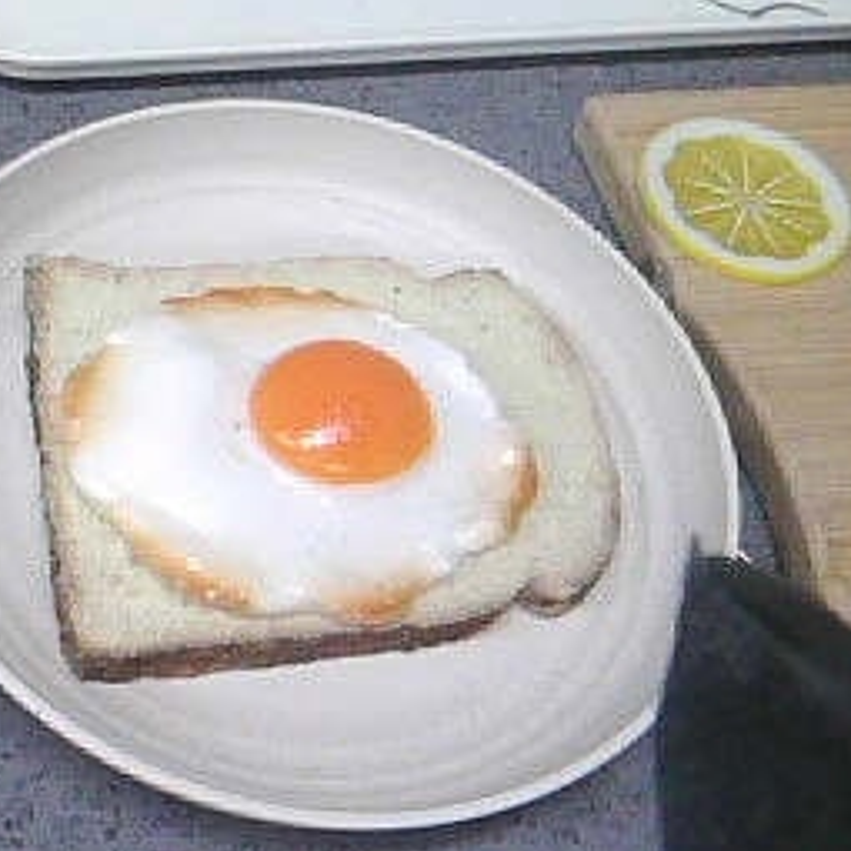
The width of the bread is 13.5cm.
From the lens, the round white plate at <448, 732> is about 34.9cm away.
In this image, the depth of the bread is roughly 34.1cm.
